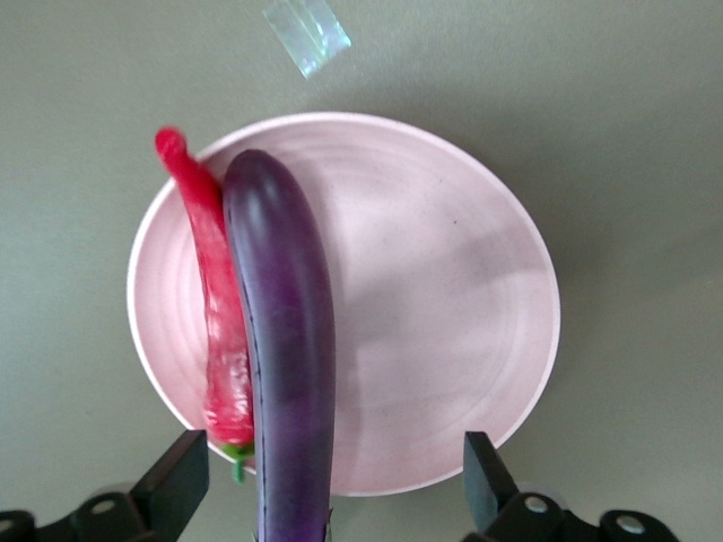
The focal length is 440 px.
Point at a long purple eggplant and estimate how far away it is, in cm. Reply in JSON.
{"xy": [277, 251], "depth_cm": 17.0}
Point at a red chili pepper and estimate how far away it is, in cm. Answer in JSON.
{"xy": [229, 403], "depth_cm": 20.9}
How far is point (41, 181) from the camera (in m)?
0.209
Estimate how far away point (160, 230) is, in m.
0.191
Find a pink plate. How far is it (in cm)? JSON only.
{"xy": [445, 287], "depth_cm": 20.5}
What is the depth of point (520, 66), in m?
0.176
